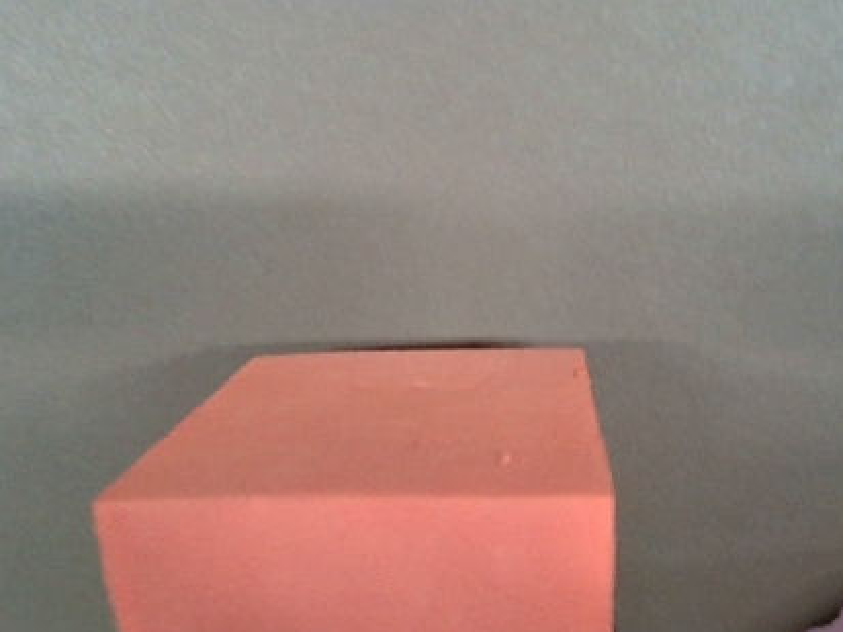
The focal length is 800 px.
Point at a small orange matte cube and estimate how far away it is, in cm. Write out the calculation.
Location: (369, 534)
Edge pixels: (101, 548), (612, 548)
Apparent size = 612 - 101 = 511 px
Actual size ~ 6.2 cm
Distance = focal length * actual size / apparent size = 800 * 6.2 / 511 = 9.7 cm
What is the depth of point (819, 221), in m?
0.16
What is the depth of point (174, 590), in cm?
9.8
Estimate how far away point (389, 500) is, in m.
0.09
